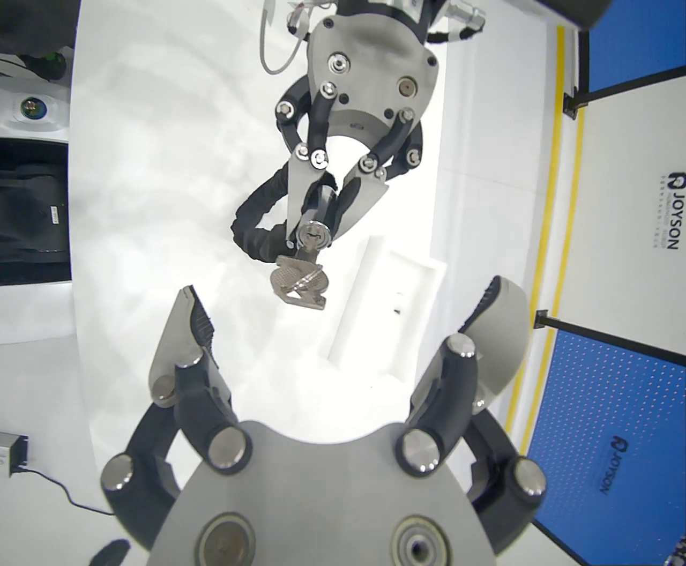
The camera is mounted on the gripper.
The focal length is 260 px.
The spot at (x=230, y=82) and the tray seen at (x=385, y=321) differ in depth, and the closer of them is the spot at (x=230, y=82).
